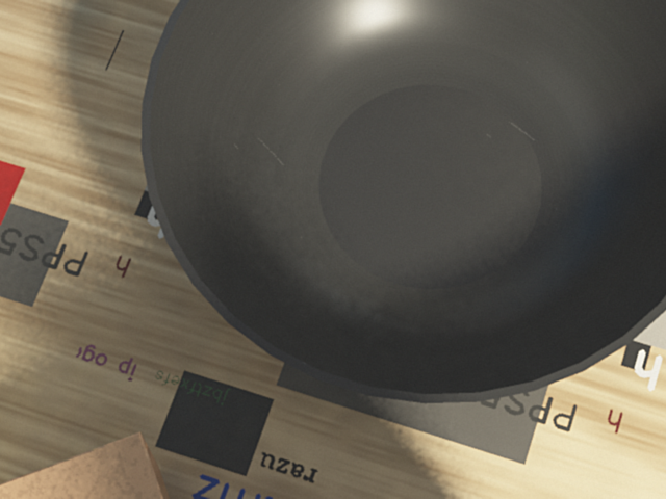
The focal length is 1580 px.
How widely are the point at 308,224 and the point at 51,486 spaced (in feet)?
0.449

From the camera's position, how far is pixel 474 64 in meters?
0.586

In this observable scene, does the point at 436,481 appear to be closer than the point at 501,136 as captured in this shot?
Yes

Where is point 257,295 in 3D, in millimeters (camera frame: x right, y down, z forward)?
(-25, 16, 531)

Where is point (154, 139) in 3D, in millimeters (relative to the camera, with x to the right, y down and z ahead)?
(-59, -36, 522)

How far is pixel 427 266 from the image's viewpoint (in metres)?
0.560

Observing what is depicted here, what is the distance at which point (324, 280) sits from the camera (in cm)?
55.6

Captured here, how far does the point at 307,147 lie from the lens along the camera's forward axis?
22.68 inches

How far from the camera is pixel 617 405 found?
0.544m

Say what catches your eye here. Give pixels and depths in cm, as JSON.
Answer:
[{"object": "bowl", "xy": [438, 180], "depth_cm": 57.1}]

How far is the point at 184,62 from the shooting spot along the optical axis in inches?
21.39

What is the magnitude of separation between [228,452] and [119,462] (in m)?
0.058

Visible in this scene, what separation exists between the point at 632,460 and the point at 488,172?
0.115m

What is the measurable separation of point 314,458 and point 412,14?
0.169 m

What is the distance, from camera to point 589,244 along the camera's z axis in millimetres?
553

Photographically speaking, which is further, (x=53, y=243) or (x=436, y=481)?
(x=53, y=243)

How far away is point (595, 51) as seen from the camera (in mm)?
568
